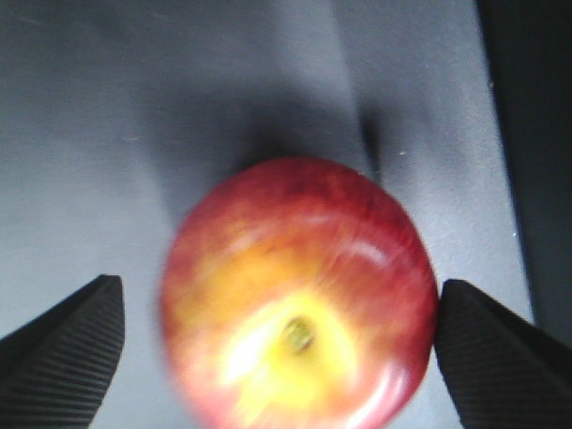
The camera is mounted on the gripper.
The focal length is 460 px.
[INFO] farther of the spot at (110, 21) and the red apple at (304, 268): the spot at (110, 21)
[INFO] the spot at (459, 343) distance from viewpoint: 4.2 inches
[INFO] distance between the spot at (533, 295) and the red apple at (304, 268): 4.4 inches
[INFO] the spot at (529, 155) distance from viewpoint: 6.1 inches
